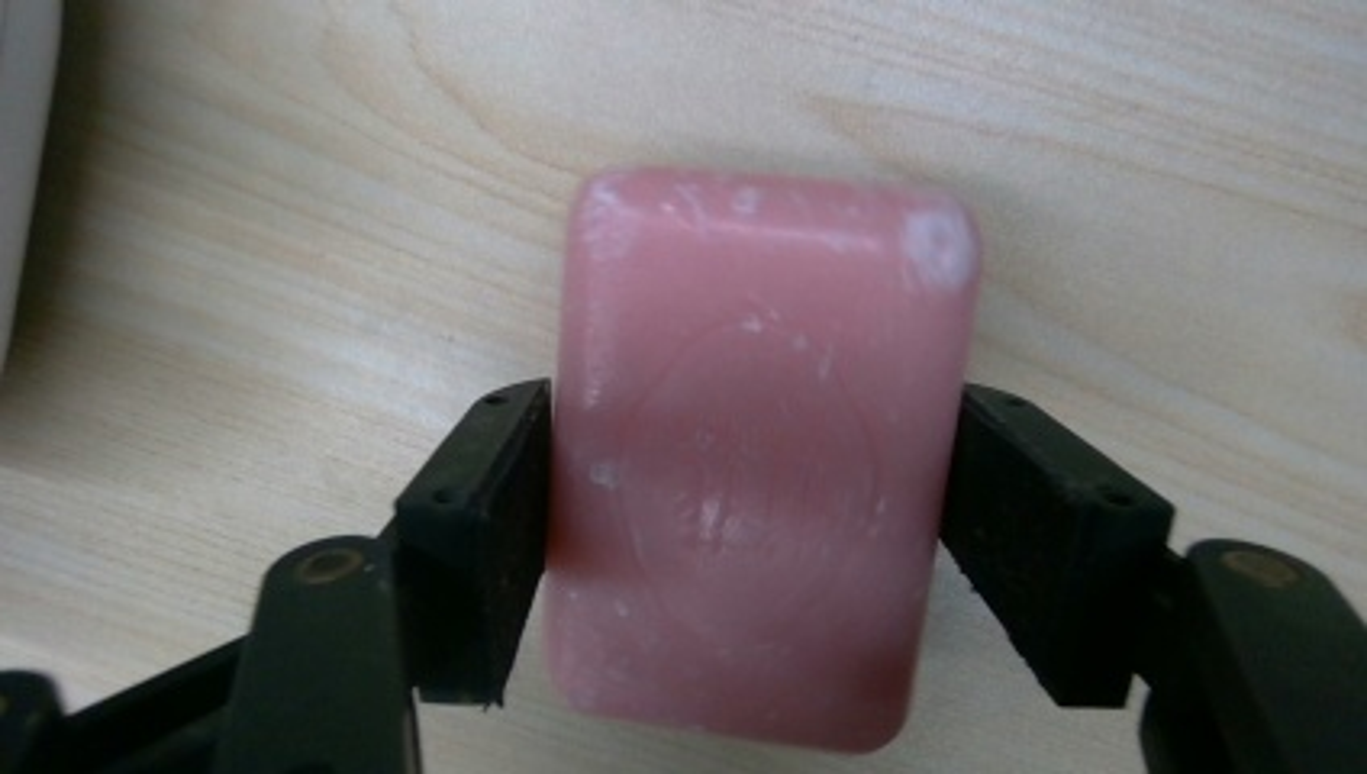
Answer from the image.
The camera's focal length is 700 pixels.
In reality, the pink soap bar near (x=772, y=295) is 4.7 cm wide.
